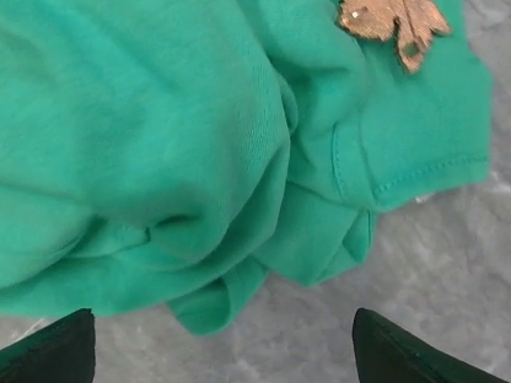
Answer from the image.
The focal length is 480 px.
how far forward along the approach axis is the brooch at (x=391, y=11) relative to the finger tips
In millimeters, please.
=> 69 millimetres
From the jaws, how far left or right is the brooch at (x=391, y=11)? In millimeters, please.
=> Right 50 millimetres
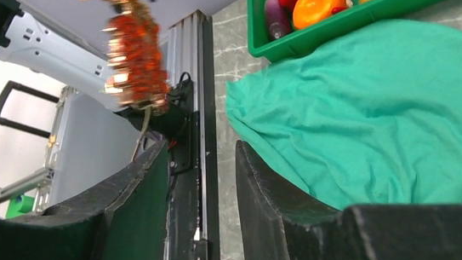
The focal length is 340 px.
how far forward along the approach axis is the tray at (x=342, y=25) relative to the finger tips
In millimeters, please.
=> 311 millimetres
From the jaws, how far left or right is the tray at (x=342, y=25)? In millimeters, please.
=> Right 187 millimetres
